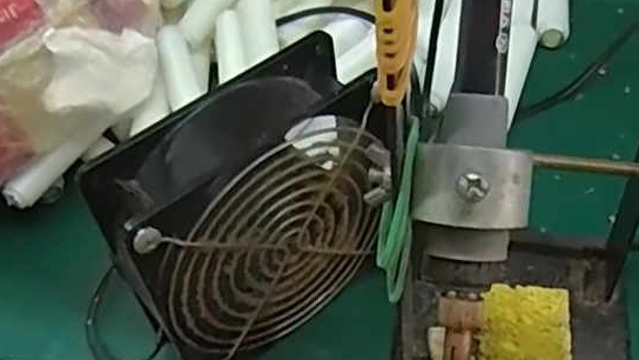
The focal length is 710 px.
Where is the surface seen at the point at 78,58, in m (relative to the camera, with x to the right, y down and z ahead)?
(-0.116, -0.058, 0.346)

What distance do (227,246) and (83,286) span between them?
0.126 m

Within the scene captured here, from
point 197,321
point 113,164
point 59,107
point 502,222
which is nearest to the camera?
point 502,222

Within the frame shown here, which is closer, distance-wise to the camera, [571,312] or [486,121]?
[486,121]

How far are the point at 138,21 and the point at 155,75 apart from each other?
29mm

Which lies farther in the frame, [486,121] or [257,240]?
[257,240]

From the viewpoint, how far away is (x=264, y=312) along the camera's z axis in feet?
1.012

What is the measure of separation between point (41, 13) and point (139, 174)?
115mm

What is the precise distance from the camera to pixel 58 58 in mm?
337

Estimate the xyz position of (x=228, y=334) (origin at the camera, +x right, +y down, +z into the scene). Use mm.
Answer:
(-39, 66, 302)

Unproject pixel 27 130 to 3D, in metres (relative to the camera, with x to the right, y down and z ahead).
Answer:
(-0.142, -0.024, 0.349)

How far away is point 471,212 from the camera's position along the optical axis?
0.586 feet

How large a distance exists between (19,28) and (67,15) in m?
0.023

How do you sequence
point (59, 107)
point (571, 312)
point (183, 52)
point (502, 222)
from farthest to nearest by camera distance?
point (183, 52)
point (59, 107)
point (571, 312)
point (502, 222)

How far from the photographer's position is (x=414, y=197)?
0.187m

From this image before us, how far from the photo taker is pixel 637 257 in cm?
33.1

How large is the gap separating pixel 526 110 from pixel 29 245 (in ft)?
0.928

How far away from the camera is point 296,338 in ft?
1.095

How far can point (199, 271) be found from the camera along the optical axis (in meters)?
0.264

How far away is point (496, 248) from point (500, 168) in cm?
2.8

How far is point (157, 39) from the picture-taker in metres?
0.382

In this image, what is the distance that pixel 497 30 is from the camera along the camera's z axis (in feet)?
0.620

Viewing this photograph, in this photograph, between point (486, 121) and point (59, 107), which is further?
point (59, 107)
